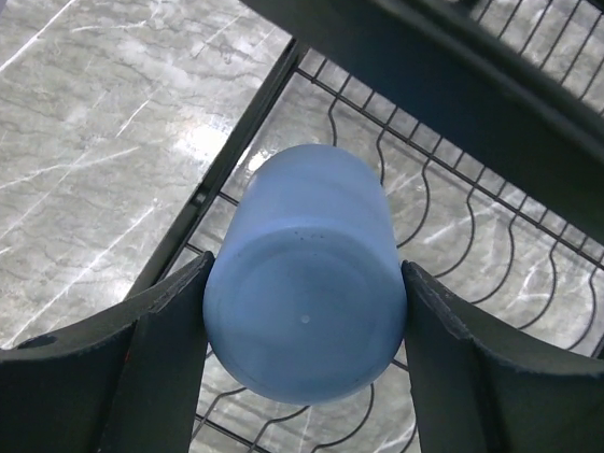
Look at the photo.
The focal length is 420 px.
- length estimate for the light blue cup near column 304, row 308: 0.091 m
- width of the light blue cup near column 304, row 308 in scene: 0.057 m
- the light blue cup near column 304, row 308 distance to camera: 0.120 m
